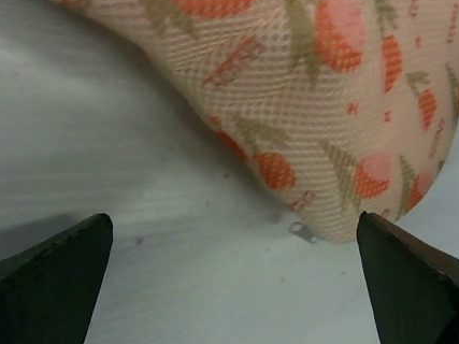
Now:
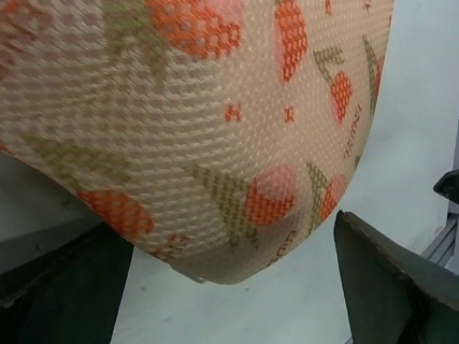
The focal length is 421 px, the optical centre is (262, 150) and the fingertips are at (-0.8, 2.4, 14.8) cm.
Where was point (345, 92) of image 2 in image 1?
[430, 106]
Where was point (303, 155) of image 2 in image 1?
[396, 149]
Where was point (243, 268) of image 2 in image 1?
[348, 230]
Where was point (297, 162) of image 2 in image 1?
[392, 153]
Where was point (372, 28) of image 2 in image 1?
[454, 58]
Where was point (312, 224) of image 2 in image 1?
[401, 208]
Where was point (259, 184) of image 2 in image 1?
[365, 164]
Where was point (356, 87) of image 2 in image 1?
[439, 103]
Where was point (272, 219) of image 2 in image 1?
[372, 195]
